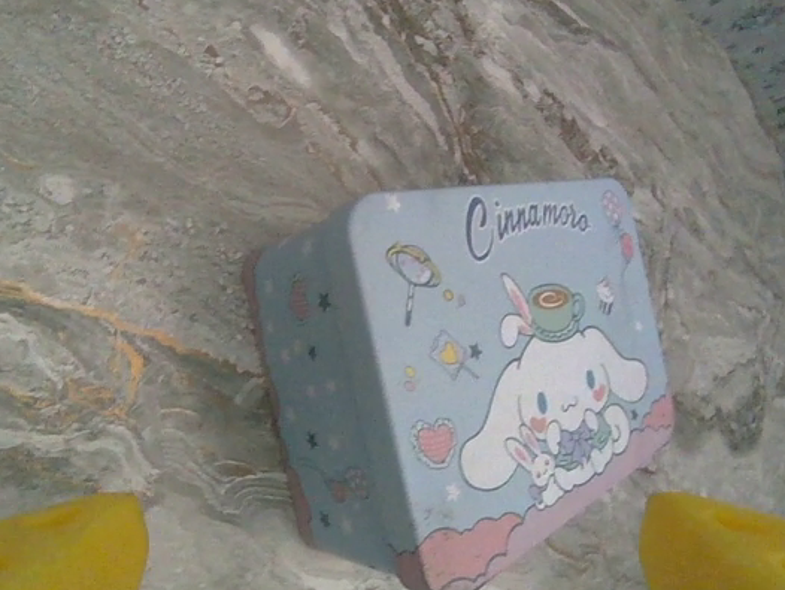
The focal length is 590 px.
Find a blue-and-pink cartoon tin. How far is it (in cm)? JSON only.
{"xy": [463, 360], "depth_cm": 19.3}
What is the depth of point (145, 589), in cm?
19.2
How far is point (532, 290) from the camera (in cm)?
22.1
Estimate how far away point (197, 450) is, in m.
0.209
